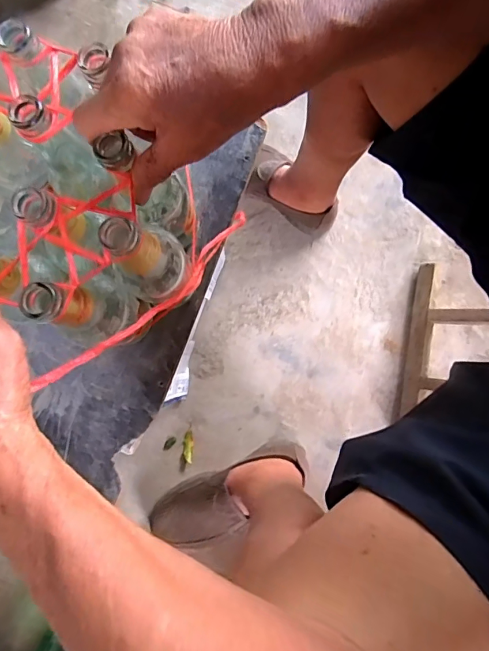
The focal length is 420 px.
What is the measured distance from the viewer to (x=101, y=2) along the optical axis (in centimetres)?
83.7

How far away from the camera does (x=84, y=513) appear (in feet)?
0.73

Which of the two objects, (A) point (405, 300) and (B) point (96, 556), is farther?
(A) point (405, 300)

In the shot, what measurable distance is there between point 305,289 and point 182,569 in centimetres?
60.2

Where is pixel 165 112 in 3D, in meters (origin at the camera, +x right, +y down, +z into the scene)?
(-0.049, -0.133, 0.242)

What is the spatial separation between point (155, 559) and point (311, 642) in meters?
0.08

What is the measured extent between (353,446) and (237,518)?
12.65 inches

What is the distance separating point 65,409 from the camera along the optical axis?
21.54 inches

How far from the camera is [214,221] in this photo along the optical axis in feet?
1.82

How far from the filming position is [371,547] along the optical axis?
11.56 inches

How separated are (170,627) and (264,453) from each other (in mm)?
518

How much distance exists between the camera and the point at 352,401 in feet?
2.51

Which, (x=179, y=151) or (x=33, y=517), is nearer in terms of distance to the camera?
(x=33, y=517)

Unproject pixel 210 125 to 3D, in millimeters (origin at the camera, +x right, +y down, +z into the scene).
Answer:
(-23, -131, 256)

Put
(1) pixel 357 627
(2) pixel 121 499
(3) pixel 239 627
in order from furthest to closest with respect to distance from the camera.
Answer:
(2) pixel 121 499, (1) pixel 357 627, (3) pixel 239 627

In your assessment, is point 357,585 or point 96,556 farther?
point 357,585

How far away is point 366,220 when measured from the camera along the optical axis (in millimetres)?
799

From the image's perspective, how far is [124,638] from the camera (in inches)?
7.50

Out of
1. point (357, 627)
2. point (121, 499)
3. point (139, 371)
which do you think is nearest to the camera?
point (357, 627)

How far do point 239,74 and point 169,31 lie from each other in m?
0.05

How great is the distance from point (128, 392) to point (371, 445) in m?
0.30

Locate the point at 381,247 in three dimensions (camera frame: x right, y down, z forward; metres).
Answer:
(0.256, -0.157, 0.799)

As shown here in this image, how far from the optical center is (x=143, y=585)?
8.11 inches
